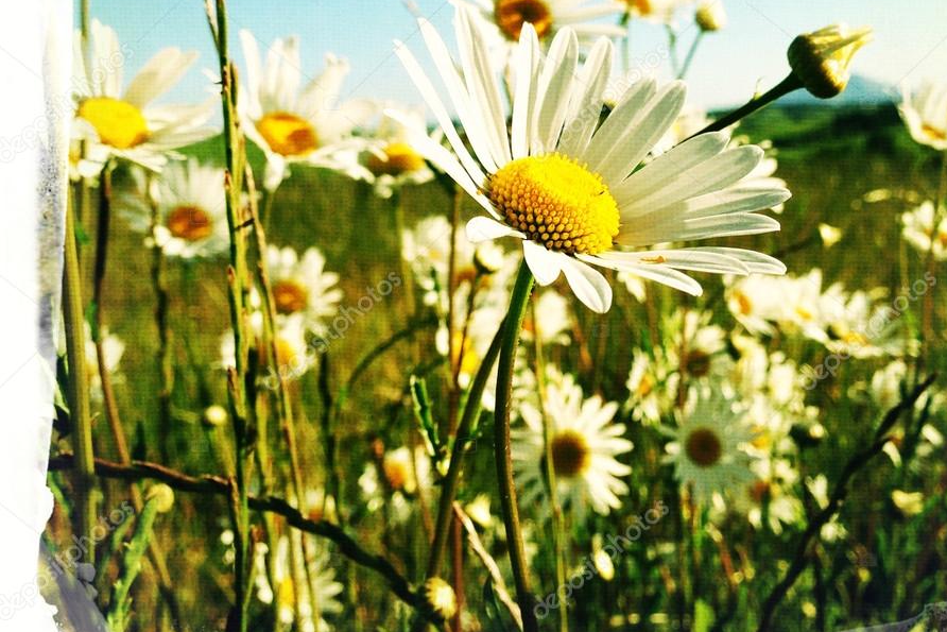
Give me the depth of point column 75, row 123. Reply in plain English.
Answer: The range from the camera to point column 75, row 123 is 0.221 m.
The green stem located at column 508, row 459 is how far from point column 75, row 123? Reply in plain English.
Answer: The segment joining point column 75, row 123 and the green stem located at column 508, row 459 has a length of 0.086 m.
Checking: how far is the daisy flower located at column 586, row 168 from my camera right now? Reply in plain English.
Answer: Relative to the camera, the daisy flower located at column 586, row 168 sits at a depth of 0.195 m.
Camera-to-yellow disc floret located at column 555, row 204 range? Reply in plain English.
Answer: The distance between the camera and the yellow disc floret located at column 555, row 204 comes out to 0.185 m.
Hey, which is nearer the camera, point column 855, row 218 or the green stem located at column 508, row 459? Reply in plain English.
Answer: Comparing point column 855, row 218 and the green stem located at column 508, row 459, the smaller distance from the camera belongs to the green stem located at column 508, row 459.
